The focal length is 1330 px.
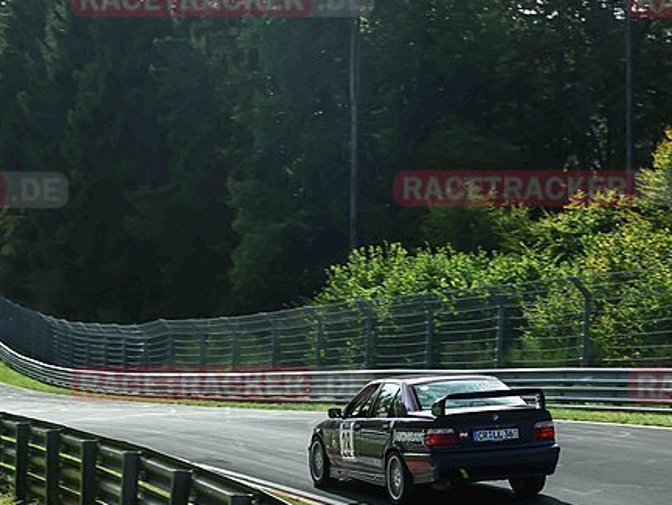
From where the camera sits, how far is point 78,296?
75.7 meters

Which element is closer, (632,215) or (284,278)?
(632,215)

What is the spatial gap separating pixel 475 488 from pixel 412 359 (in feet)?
64.9

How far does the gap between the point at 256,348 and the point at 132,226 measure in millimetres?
28981

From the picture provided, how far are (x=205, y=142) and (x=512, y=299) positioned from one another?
42.8m

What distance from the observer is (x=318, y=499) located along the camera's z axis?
1569 centimetres

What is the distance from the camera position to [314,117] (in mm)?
63337

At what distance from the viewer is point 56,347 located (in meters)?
59.7

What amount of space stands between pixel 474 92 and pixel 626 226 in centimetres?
2434

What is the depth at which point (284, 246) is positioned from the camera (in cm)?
6155

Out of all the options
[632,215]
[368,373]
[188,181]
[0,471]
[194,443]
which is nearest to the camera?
[0,471]

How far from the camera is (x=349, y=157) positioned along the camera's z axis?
203 ft

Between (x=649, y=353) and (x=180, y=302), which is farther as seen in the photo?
(x=180, y=302)

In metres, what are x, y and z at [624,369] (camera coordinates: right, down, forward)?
(5.55, 2.24, 26.30)

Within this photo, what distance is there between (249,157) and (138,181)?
12869mm

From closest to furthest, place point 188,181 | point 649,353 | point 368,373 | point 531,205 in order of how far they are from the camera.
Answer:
1. point 649,353
2. point 368,373
3. point 531,205
4. point 188,181

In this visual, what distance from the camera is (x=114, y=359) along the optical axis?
55.0 m

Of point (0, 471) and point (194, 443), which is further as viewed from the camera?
point (194, 443)

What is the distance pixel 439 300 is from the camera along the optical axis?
34305 millimetres

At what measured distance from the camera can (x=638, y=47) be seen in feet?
201

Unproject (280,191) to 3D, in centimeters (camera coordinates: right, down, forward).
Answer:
(-264, -286, 6289)

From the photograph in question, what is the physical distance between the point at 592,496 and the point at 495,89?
2044 inches

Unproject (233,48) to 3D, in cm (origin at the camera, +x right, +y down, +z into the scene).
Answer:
(-566, -1127, 7340)
